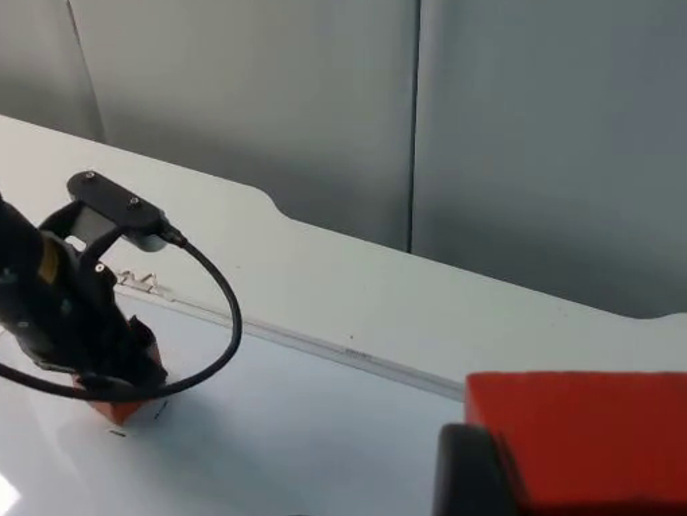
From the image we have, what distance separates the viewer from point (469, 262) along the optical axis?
0.82m

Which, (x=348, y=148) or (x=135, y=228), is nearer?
(x=135, y=228)

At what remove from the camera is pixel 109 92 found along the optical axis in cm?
90.8

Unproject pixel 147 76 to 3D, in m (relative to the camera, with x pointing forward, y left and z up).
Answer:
(0.864, 0.204, 0.190)

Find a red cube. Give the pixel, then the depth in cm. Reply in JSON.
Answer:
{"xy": [636, 450], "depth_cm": 11.5}

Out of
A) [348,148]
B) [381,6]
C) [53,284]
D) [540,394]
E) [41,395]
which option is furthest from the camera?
[348,148]

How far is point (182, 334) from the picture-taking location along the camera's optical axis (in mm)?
678

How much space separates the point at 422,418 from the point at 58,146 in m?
0.52

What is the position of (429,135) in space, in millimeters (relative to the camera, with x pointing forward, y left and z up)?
(741, -77, 111)

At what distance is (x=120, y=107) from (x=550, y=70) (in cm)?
48.8

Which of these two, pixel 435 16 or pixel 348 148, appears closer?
pixel 435 16

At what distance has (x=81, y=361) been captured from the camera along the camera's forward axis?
0.51m

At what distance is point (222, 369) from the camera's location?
2.121 feet

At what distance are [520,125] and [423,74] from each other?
0.306ft

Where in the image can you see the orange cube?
(121, 408)

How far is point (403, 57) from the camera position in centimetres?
70.2

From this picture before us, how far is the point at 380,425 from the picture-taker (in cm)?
60.4

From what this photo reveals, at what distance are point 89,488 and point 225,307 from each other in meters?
0.19

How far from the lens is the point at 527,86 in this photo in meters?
0.67
